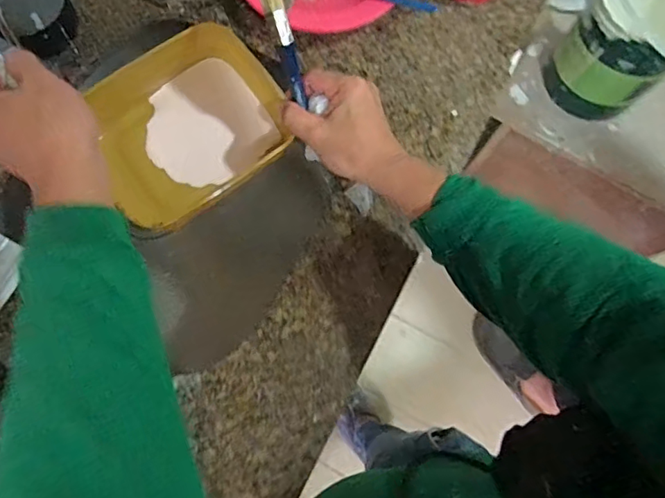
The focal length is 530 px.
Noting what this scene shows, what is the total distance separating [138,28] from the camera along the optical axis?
63.1 centimetres

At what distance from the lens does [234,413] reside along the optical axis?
524mm

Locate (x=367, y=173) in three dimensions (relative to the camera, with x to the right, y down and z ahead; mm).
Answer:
(30, -70, 487)

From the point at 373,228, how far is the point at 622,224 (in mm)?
724

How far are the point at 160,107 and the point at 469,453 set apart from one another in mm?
500

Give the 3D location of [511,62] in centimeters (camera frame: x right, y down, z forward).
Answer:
(21.6, -22.9, 65.4)

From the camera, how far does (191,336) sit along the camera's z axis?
28.45 inches

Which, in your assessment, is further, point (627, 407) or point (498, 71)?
point (498, 71)

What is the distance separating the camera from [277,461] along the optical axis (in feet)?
1.693

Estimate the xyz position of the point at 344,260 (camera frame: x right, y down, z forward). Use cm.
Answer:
(1.1, 1.0, 56.8)

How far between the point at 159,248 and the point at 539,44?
2.634 ft

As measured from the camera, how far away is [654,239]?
1.067m

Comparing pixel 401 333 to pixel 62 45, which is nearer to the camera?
pixel 62 45

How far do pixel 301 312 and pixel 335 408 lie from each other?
0.098 meters

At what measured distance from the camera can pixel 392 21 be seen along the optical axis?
0.651 metres

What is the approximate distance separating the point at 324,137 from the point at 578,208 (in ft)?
2.638

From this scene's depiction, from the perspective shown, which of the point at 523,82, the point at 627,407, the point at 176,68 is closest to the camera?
the point at 627,407

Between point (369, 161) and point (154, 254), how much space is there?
36.8 cm

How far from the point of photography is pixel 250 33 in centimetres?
65.2

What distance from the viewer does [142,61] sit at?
1.760 feet

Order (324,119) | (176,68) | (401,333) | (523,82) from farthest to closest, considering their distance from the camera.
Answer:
(401,333), (523,82), (176,68), (324,119)

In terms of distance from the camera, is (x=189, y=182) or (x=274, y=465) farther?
(x=189, y=182)

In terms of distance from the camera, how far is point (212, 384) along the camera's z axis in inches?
20.80
